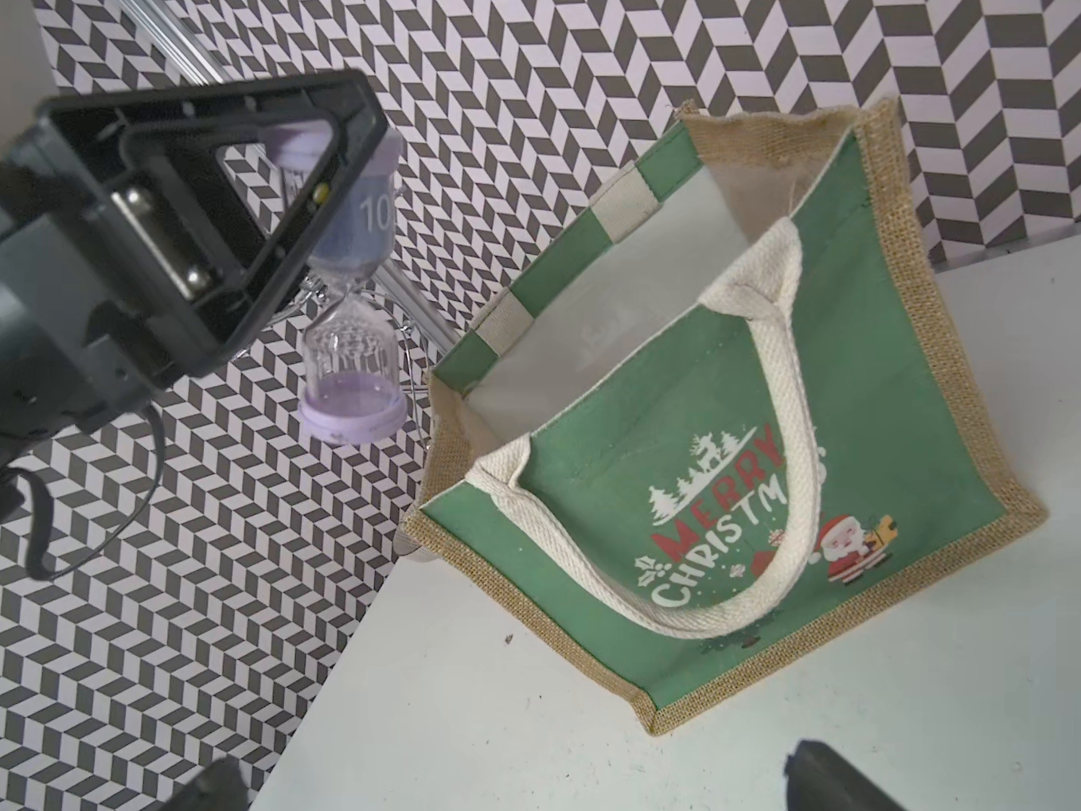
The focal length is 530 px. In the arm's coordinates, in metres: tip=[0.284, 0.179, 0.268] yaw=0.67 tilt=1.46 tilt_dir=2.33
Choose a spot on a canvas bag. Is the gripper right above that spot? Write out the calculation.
Canvas bag: at (589, 492)
Where the gripper would land: below the image
Offset right in the image ≈ 0.006 m
Offset up in the image ≈ 0.147 m
Image right, in the arm's axes = (cos(yaw), sin(yaw)) = (cos(0.67), sin(0.67)) = (0.784, 0.621)
Image up, in the arm's axes = (-sin(yaw), cos(yaw)) = (-0.621, 0.784)
Move = offset right × image right + offset up × image up = 0.006 × (0.784, 0.621) + 0.147 × (-0.621, 0.784) = (-0.087, 0.119) m
Target = tip + move = (0.284, 0.179) + (-0.087, 0.119) = (0.197, 0.298) m
Length of the move = √((-0.087)² + 0.119²) = 0.147 m
Lined up (within 0.02 m)? 0.147 ≥ 0.02, so no
